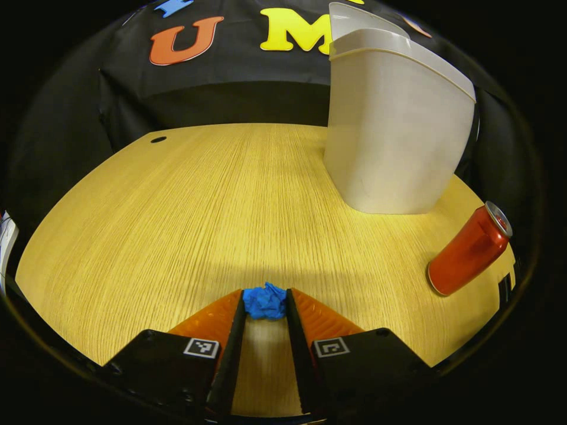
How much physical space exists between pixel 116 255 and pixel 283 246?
0.186m

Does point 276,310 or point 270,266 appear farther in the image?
point 270,266

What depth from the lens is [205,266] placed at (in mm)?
152

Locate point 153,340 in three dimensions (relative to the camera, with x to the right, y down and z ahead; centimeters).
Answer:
(-5.9, 6.8, 5.2)

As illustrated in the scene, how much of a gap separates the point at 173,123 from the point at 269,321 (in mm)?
695

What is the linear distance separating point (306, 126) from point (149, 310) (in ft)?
2.002

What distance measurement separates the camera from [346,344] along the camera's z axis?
0.062m

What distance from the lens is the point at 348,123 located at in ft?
0.646

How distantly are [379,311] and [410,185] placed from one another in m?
0.173

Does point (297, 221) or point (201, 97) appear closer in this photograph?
point (297, 221)

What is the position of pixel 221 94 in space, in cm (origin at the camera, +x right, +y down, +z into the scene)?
(-18.6, -43.0, 46.5)

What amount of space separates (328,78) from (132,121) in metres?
0.712

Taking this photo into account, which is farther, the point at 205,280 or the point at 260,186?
the point at 260,186

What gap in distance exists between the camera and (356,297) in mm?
140

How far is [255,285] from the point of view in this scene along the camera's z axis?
14.4cm

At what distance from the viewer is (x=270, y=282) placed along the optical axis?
0.148 m

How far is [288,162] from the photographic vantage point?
315 mm

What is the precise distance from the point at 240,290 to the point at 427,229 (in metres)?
0.258

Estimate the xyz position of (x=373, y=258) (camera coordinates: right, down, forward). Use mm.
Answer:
(93, 53, 173)

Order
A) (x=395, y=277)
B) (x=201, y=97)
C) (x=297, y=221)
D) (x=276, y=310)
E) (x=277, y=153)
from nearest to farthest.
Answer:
(x=276, y=310) → (x=395, y=277) → (x=297, y=221) → (x=277, y=153) → (x=201, y=97)

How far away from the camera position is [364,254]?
17.7 cm

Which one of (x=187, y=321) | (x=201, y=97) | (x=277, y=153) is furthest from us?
(x=201, y=97)

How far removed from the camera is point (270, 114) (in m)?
0.535
